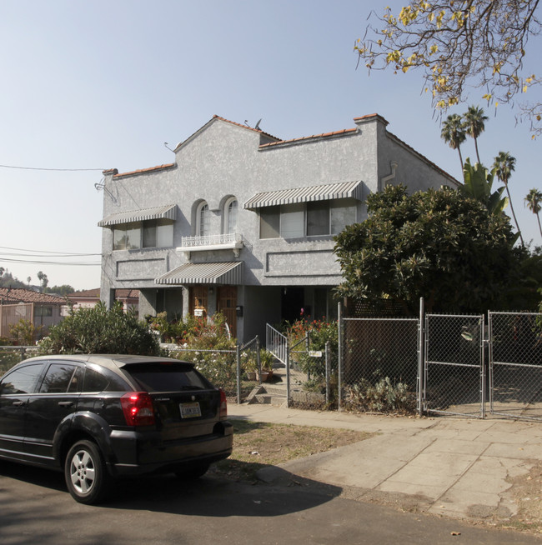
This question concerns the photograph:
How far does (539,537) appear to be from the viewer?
503 cm

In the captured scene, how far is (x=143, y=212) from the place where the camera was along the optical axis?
2077cm

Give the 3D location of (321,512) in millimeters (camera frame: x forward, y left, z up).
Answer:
(5691, -523, -2487)

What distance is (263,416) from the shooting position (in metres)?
10.9

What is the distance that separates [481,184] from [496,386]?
6.03 meters

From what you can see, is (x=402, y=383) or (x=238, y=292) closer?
(x=402, y=383)

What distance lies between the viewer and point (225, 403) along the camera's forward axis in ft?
22.8

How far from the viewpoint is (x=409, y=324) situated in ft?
40.7

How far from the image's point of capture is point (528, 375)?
13180mm

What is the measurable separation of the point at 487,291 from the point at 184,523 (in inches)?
340

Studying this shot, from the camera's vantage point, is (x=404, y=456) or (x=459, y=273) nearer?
(x=404, y=456)

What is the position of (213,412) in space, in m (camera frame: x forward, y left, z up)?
(6.47, 0.68, -1.65)

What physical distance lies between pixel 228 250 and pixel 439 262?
8.75 m

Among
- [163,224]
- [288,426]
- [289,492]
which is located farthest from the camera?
[163,224]

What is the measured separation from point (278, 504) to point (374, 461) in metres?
2.03

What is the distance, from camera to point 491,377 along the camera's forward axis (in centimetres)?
946

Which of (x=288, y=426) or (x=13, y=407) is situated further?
(x=288, y=426)

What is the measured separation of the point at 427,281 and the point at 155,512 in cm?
780

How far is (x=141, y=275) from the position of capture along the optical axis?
21.2m

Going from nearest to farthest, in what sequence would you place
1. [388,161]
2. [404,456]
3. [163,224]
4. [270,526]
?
[270,526]
[404,456]
[388,161]
[163,224]

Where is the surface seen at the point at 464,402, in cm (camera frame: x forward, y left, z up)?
(1116, -393, -264)

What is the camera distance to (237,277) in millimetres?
17859

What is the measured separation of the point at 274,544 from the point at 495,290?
28.5 feet
